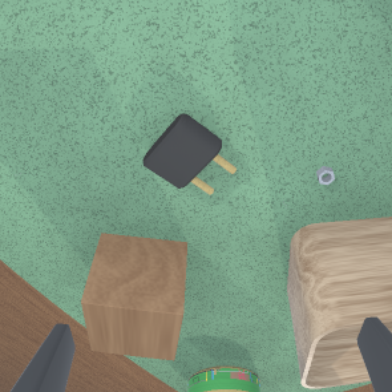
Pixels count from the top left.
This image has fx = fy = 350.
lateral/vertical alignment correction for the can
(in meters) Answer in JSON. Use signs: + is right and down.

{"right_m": 0.035, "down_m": 0.235}

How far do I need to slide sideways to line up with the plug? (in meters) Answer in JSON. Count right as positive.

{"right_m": -0.011}

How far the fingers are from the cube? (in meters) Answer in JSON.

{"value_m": 0.112}

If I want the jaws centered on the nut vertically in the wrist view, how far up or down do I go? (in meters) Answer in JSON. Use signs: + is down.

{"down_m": -0.008}

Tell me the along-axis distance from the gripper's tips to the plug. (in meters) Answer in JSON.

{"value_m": 0.106}

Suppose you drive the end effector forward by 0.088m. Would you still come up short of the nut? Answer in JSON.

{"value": true}

